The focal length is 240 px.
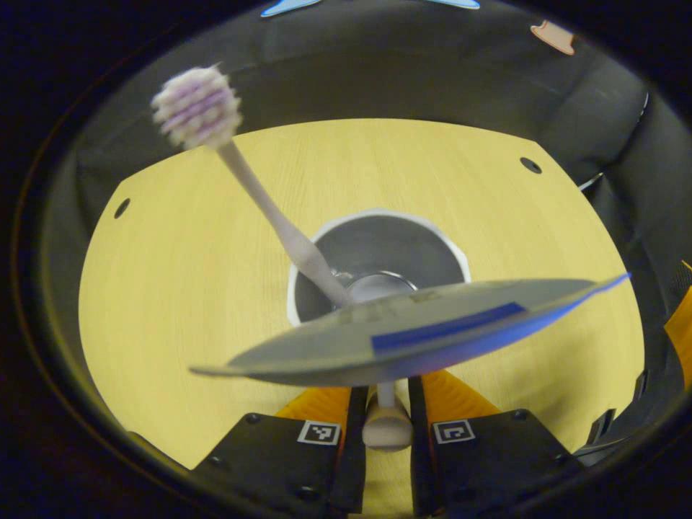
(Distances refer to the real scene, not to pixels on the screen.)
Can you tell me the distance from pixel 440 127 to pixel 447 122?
29 millimetres

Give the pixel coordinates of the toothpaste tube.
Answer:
(402,331)

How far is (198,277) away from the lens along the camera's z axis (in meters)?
0.244

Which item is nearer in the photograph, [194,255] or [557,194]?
[194,255]

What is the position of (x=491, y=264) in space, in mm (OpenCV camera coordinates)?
(179, 6, 245)

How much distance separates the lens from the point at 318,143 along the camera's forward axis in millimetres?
367

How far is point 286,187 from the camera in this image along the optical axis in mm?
312

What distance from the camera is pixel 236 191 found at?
311 millimetres

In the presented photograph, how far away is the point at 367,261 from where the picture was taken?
0.533 ft

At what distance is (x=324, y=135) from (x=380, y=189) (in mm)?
197

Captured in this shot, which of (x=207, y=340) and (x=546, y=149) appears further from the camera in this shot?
(x=546, y=149)

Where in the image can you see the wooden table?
[179, 288]

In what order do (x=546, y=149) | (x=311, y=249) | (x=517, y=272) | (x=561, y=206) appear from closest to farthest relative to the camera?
(x=311, y=249) → (x=517, y=272) → (x=561, y=206) → (x=546, y=149)

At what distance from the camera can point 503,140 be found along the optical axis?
38.7 centimetres

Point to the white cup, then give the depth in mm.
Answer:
(377, 249), 153 mm

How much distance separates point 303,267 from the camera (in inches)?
4.29

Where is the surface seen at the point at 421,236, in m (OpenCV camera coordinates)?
(0.044, -0.015, 0.129)

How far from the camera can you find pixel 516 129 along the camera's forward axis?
0.355 metres

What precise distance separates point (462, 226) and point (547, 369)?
0.811ft

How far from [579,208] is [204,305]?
0.695m

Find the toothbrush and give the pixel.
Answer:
(265, 209)
